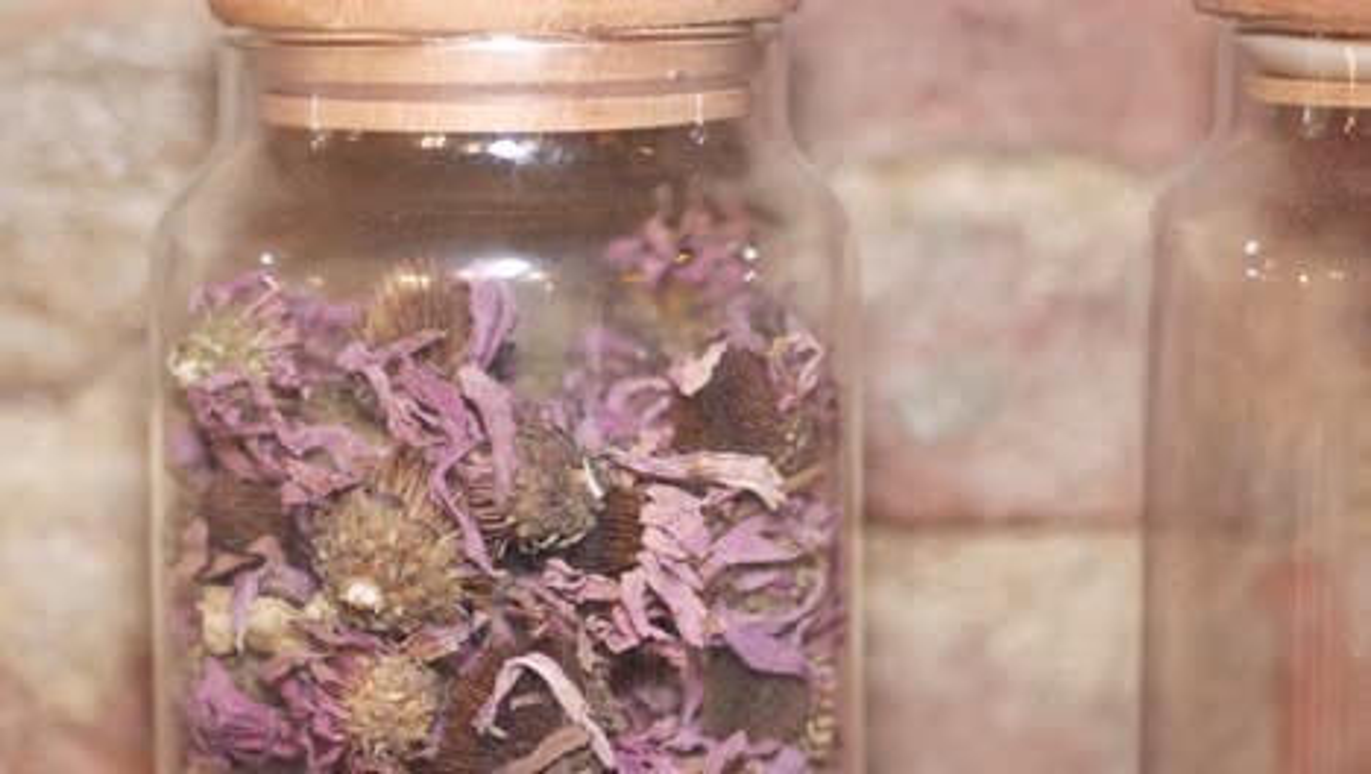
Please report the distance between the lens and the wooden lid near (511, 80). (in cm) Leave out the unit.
57.4

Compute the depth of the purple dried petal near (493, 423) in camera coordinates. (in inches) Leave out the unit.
22.3

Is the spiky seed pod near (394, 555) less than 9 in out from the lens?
no

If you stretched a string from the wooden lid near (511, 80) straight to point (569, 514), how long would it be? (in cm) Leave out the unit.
6.3

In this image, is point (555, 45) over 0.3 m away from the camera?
yes

